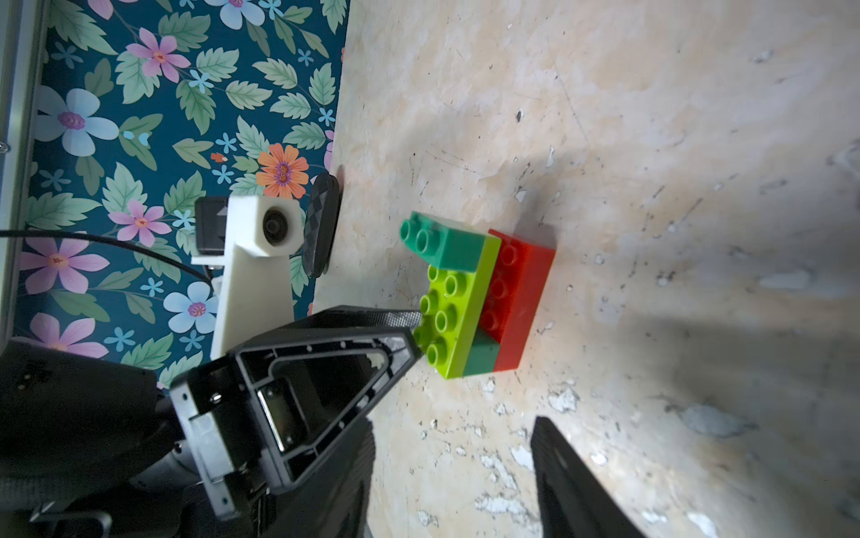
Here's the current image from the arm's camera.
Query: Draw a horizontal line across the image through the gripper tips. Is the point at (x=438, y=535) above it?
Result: no
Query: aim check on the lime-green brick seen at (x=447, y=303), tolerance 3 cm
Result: yes
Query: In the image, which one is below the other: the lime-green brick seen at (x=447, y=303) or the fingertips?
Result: the fingertips
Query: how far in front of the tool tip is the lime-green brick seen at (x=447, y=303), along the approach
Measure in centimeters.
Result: 5.2 cm
